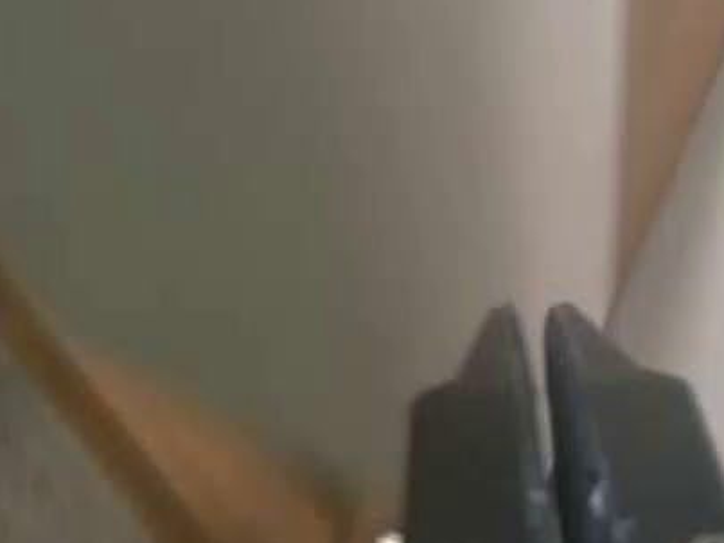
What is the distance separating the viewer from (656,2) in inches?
17.96

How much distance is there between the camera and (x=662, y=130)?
0.567 metres

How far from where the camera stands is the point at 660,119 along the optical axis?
0.555 meters

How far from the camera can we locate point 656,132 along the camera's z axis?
0.556 m

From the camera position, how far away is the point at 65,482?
0.656m

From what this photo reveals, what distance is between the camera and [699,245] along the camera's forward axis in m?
0.647

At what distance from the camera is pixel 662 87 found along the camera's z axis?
52.3cm
